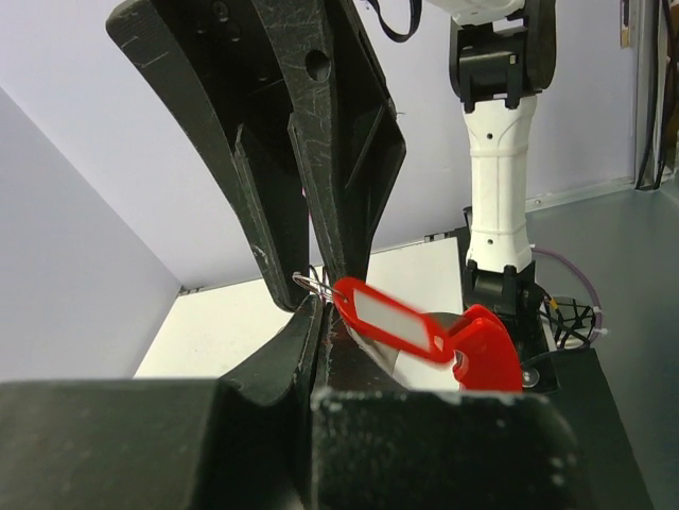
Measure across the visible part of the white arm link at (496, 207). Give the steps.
Actual size: about 18.8 cm
Opposite edges: (494, 271), (501, 100)
Apparent size = sqrt((501 - 494)^2 + (271 - 100)^2) = 171 px
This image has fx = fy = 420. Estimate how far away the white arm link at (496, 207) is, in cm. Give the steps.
Distance from the camera = focal length * actual size / apparent size = 420 * 18.8 / 171 = 46.2 cm
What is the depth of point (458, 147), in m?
0.735
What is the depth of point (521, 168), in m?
0.455
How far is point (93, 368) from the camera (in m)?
0.818
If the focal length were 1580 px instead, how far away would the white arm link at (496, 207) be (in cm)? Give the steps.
Distance from the camera = focal length * actual size / apparent size = 1580 * 18.8 / 171 = 173.7 cm
